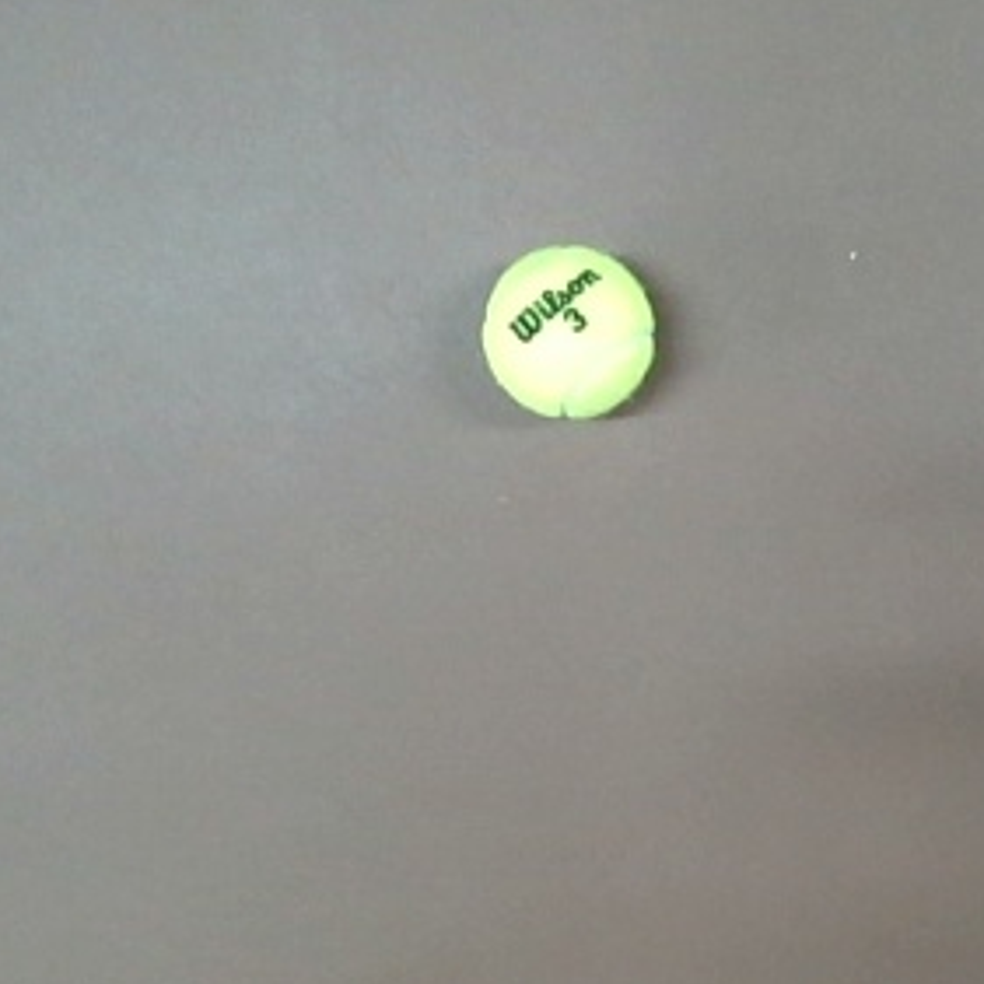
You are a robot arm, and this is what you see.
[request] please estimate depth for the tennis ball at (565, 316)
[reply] roughly 0.524 m
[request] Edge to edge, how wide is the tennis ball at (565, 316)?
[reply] roughly 0.065 m
